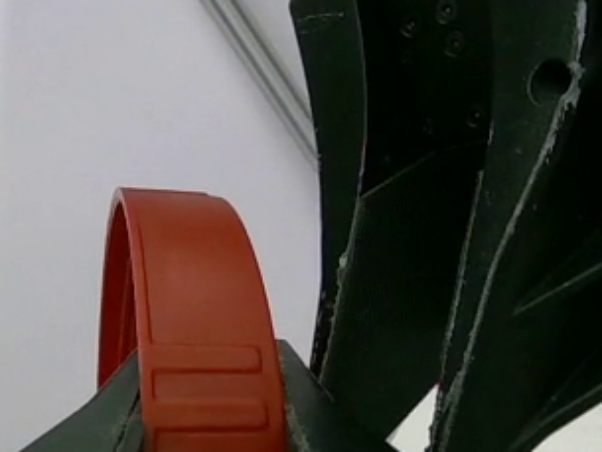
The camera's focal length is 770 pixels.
pixel (456,431) depth from viewpoint (millimeters):
136
range pixel (456,431) to pixel (555,328) (millimeters):
34
depth at pixel (89,312) (millimeters):
749
